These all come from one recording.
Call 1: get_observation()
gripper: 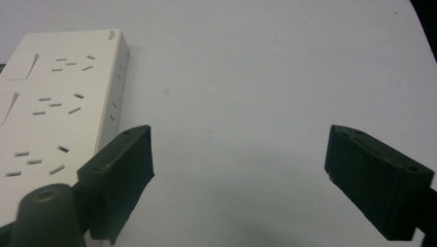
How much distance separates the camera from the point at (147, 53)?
about 9.0 inches
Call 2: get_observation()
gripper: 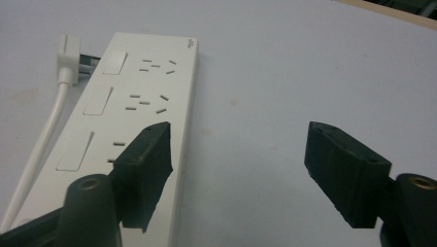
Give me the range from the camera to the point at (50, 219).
about 2.4 inches
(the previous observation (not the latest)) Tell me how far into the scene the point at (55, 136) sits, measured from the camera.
about 5.6 inches
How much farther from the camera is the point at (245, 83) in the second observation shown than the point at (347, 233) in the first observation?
3.7 inches
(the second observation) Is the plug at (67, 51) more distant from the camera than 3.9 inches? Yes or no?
yes
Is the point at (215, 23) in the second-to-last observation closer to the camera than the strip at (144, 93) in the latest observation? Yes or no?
no
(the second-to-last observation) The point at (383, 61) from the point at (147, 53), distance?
about 9.7 inches
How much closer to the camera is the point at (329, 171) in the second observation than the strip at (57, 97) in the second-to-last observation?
3.1 inches
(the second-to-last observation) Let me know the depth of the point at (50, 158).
about 5.2 inches
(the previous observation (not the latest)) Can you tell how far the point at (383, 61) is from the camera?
about 9.2 inches
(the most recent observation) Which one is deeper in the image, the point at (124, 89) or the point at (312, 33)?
the point at (312, 33)
